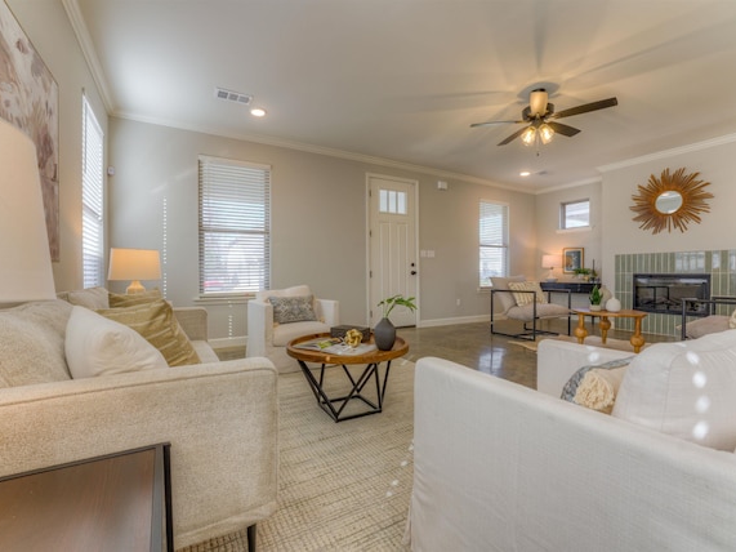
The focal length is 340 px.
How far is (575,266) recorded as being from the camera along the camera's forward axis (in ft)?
21.1

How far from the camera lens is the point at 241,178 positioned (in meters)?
4.22

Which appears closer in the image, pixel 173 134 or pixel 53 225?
pixel 53 225

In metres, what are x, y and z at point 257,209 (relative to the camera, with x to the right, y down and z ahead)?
(-1.44, -0.86, 4.33)

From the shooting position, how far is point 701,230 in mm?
4643

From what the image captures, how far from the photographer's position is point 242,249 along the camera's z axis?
425 centimetres

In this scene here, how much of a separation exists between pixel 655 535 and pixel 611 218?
6140 millimetres

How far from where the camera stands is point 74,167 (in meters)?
2.34

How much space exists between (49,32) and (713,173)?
6.89m

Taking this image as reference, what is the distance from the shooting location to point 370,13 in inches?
88.3

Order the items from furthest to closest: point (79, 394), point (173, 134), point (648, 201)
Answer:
point (648, 201), point (173, 134), point (79, 394)

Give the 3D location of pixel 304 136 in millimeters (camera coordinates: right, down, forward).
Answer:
(-813, -1786, 4298)

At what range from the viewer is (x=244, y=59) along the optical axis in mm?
2745

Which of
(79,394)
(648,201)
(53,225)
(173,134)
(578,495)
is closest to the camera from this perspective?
(578,495)

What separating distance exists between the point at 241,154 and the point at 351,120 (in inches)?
57.3

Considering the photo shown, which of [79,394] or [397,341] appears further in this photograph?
[397,341]

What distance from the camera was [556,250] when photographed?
269 inches

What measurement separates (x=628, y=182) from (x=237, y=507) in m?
6.54

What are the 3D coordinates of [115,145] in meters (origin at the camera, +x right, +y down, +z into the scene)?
(-2.71, -1.40, 3.56)

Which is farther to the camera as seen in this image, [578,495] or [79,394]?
[79,394]

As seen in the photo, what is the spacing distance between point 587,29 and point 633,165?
3.84 metres

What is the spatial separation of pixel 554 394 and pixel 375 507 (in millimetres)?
923

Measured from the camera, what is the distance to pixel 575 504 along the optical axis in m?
0.70
